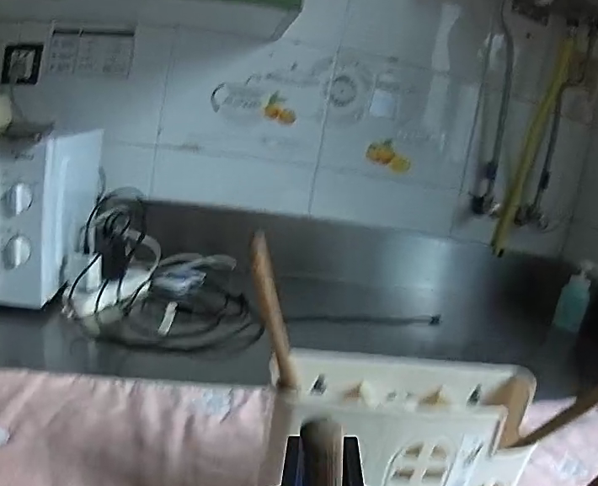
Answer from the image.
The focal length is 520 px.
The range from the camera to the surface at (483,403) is 36.7 centimeters.
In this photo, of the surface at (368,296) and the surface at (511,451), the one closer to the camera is the surface at (511,451).
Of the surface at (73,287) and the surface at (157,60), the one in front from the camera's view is the surface at (73,287).
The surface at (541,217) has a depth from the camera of 114.4 centimeters.
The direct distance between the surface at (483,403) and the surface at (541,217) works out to 91.0 centimeters.
